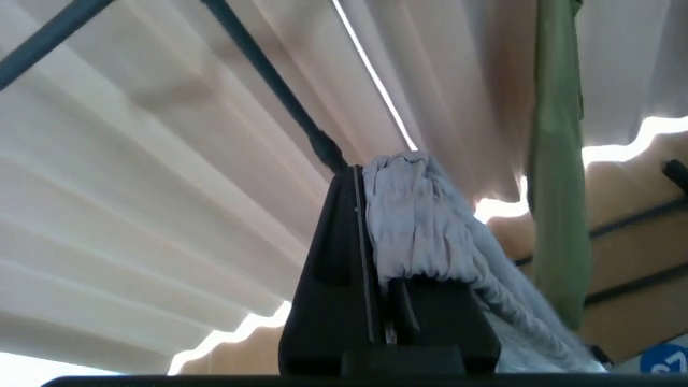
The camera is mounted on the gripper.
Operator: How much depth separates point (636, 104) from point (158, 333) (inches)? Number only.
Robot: 16.9
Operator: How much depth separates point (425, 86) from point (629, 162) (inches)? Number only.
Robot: 12.1
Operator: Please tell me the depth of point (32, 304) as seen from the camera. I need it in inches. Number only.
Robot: 38.7
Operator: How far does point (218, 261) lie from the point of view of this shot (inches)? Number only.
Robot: 40.7
